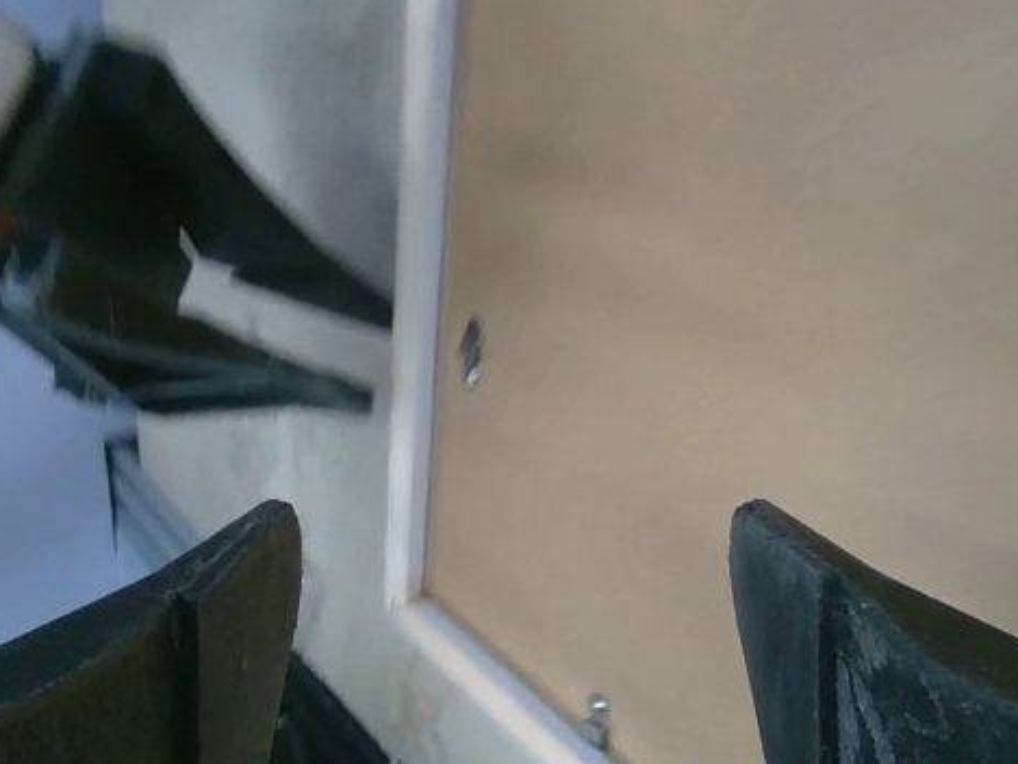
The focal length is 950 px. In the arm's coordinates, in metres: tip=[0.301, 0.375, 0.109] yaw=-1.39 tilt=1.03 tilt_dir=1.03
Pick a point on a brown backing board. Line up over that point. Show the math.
Brown backing board: pixel (938, 213)
Spot straight below the gripper: (851, 417)
Gap right in the image ≈ 0.014 m
Gap up in the image ≈ 0.044 m
Image right, in the arm's axes = (cos(yaw), sin(yaw)) = (cos(-1.39), sin(-1.39)) = (0.180, -0.984)
Image up, in the arm's axes = (-sin(yaw), cos(yaw)) = (0.984, 0.180)
Move = gap right × image right + gap up × image up = 0.014 × (0.180, -0.984) + 0.044 × (0.984, 0.180) = (0.046, -0.006) m
Goal = tip + move = (0.301, 0.375) + (0.046, -0.006) = (0.347, 0.369) m
Length of the move = √(0.046² + (-0.006)²) = 0.046 m
Lined up already (within 0.02 m)? 0.046 ≥ 0.02, so no
